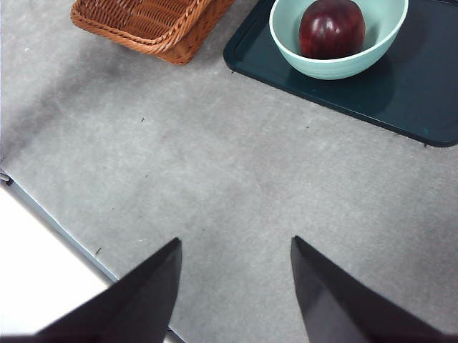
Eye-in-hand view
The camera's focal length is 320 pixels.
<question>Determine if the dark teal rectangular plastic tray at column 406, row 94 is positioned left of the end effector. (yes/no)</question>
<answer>no</answer>
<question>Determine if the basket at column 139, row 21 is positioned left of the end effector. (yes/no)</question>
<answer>yes</answer>
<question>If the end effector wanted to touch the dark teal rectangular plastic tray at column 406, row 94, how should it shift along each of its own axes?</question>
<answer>right 6.2 inches / up 1.1 inches / forward 7.9 inches</answer>
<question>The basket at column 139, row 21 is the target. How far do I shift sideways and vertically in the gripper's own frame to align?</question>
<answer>left 5.2 inches / up 4.0 inches</answer>
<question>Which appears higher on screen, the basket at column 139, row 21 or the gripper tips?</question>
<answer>the basket at column 139, row 21</answer>
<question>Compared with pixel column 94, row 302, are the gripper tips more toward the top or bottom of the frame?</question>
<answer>top</answer>
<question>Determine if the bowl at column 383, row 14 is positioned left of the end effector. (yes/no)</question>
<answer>no</answer>
